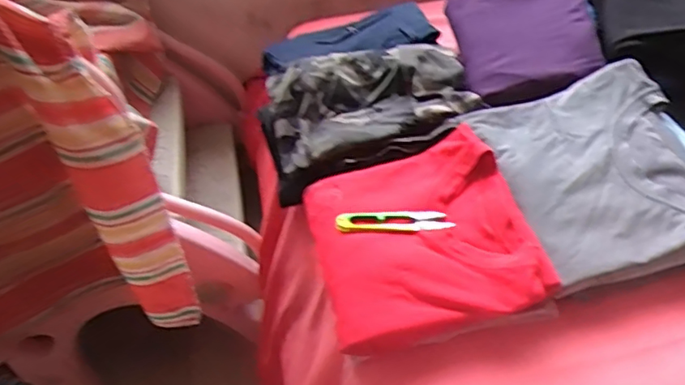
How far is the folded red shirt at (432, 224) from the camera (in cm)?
59.9
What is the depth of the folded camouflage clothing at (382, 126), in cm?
74.0
